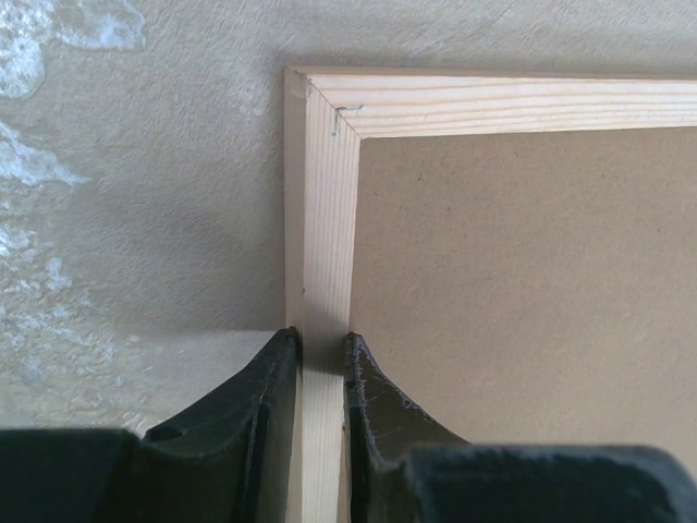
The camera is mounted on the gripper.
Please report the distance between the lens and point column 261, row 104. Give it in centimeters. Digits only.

12.1

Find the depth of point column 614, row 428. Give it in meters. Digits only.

0.255

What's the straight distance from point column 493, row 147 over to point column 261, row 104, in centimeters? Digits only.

7.1

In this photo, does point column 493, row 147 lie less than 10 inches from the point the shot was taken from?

yep

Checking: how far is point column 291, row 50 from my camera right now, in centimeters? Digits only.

11.8

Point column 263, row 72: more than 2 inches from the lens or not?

yep

